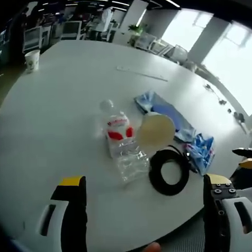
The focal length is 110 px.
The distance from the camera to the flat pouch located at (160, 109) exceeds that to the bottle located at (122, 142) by 156 millimetres.
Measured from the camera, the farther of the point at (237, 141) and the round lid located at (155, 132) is the point at (237, 141).
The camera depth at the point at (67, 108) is 255 millimetres.
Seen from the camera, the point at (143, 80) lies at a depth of 463 millimetres.
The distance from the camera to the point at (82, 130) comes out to 232 millimetres.
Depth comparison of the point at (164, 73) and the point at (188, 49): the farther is the point at (188, 49).
